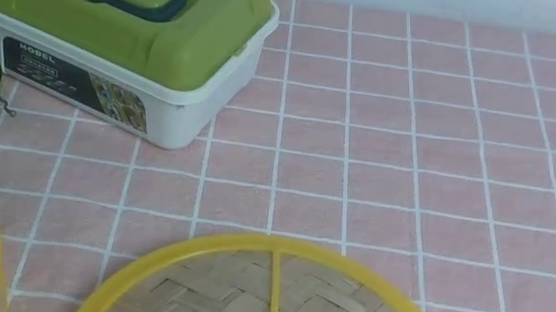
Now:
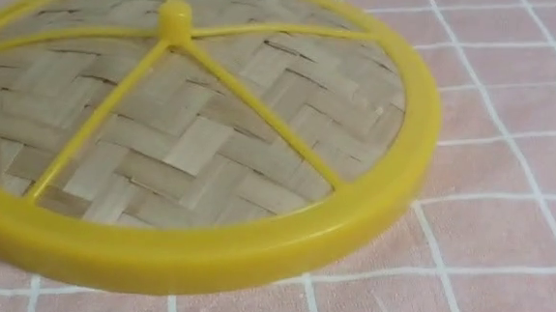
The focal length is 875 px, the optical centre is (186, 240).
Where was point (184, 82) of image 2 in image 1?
out of view
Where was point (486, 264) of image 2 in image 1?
out of view
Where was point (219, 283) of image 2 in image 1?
out of view
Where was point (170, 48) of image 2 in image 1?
out of view
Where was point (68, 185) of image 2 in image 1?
out of view
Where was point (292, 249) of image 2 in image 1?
out of view
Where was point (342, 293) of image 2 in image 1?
out of view
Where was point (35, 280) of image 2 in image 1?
out of view
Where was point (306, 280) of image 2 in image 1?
out of view
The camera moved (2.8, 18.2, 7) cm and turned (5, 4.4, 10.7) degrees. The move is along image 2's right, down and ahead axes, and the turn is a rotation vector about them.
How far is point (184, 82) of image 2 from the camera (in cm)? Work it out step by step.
In image 1: out of view, so can't triangulate
Estimated depth ≈ 35.0 cm
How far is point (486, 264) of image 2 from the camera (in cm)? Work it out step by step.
In image 1: out of view, so can't triangulate
Estimated depth ≈ 31.8 cm
